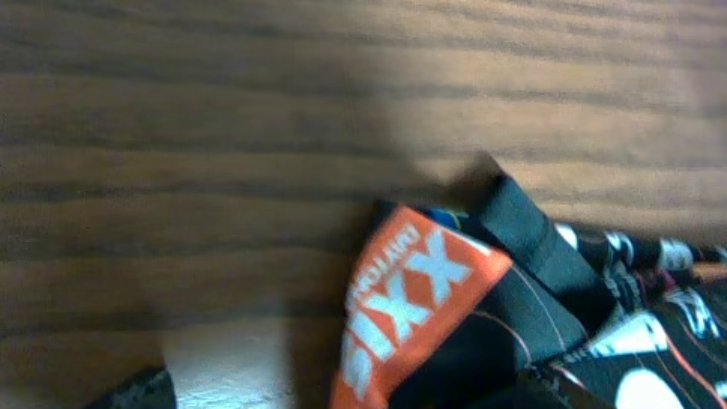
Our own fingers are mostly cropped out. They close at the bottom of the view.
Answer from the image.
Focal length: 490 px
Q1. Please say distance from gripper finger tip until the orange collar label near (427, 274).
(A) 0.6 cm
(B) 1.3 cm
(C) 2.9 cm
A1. C

